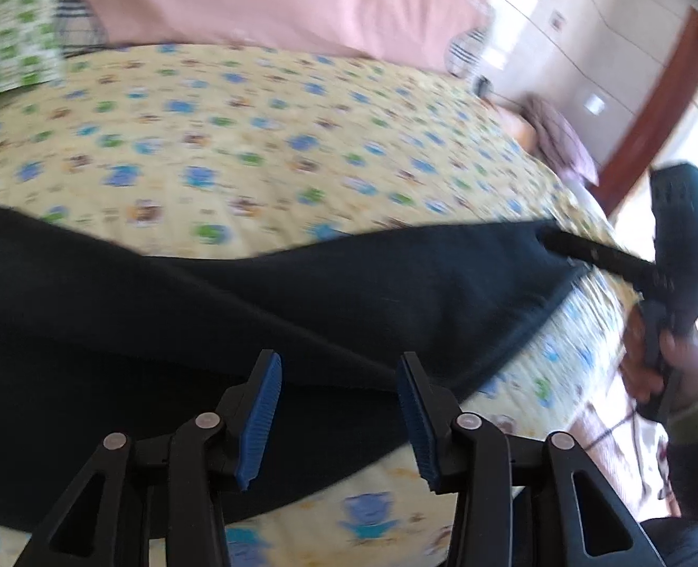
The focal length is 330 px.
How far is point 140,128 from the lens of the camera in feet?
0.92

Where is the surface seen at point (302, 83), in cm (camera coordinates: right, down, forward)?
(-7.1, -31.1, 43.5)

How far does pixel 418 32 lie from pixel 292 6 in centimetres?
33.5

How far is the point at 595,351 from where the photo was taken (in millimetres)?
301

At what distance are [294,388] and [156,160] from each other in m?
0.26

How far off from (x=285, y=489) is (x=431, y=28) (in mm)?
898

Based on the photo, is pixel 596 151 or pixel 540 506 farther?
pixel 596 151

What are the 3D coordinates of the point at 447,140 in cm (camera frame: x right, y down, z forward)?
(17.2, -24.3, 50.3)

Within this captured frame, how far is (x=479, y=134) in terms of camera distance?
0.59 metres

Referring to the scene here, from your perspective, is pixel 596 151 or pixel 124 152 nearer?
pixel 124 152

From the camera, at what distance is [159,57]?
0.35m

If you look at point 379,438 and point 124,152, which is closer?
point 379,438

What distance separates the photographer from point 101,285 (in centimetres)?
14.2

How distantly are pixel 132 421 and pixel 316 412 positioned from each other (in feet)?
0.34

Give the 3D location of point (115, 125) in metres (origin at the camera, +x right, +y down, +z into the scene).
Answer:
(-0.264, -0.178, 0.266)

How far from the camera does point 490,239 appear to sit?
310 mm

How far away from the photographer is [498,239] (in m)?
0.32

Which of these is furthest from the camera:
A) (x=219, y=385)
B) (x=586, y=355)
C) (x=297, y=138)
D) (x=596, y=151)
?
(x=596, y=151)

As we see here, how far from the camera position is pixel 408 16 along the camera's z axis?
21.81 inches

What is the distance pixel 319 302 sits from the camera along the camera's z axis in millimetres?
204

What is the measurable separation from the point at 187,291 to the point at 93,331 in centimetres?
6.2

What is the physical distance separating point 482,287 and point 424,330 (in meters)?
0.08

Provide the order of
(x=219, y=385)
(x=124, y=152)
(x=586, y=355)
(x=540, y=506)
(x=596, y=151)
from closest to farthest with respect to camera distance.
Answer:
(x=540, y=506), (x=219, y=385), (x=124, y=152), (x=586, y=355), (x=596, y=151)
